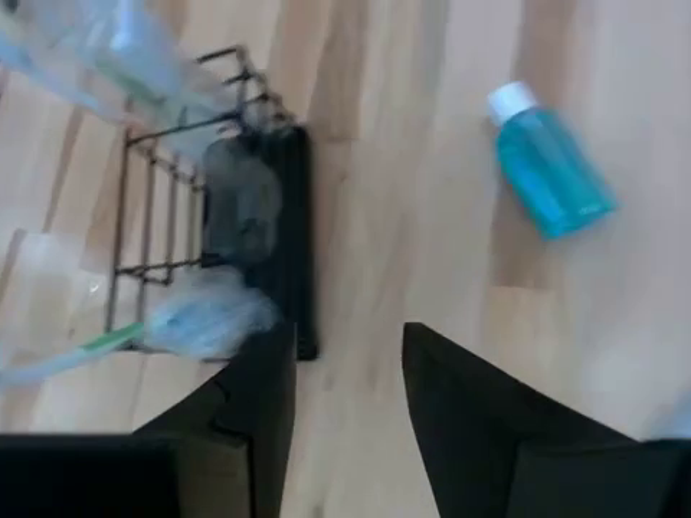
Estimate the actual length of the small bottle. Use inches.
At full length, the small bottle measures close to 3.6 in.

